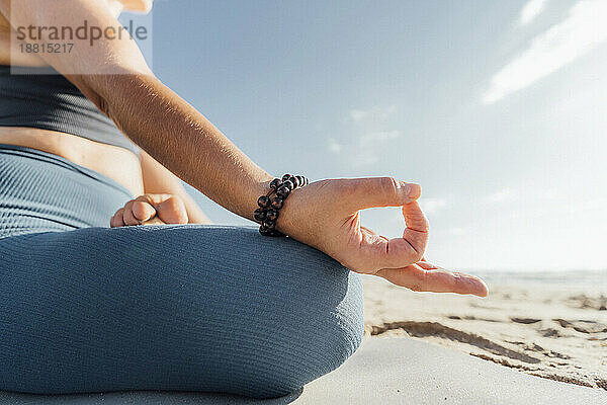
1. Compute the depth of the beaded bracelet at (x=275, y=203) in camera coordinates.
(1) 24.1 cm
(2) 58.6 cm
(3) 37.6 cm
(2) 58.6 cm
2. What is the maximum extent of the beaded bracelet at (x=275, y=203)?
(1) 6.3 cm
(2) 3.8 cm
(1) 6.3 cm
